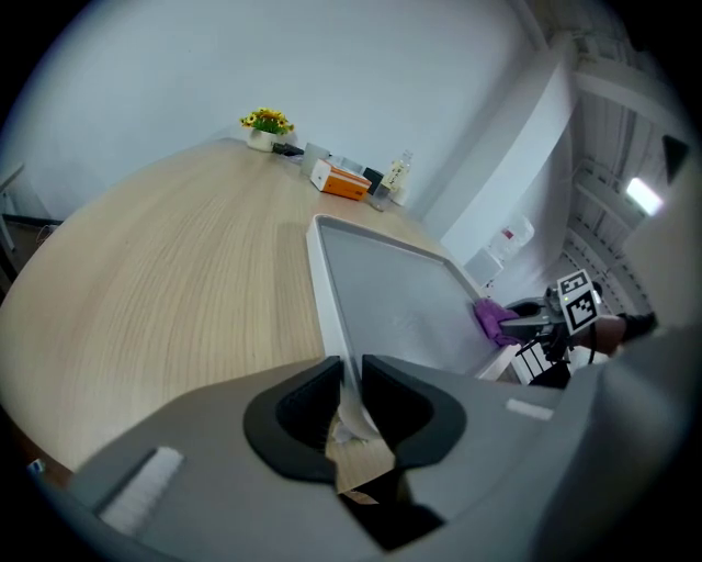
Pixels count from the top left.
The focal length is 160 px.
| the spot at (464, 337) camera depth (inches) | 9 |
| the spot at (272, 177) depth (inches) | 14 |
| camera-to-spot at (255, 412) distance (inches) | 2 |
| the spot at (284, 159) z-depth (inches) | 21 |
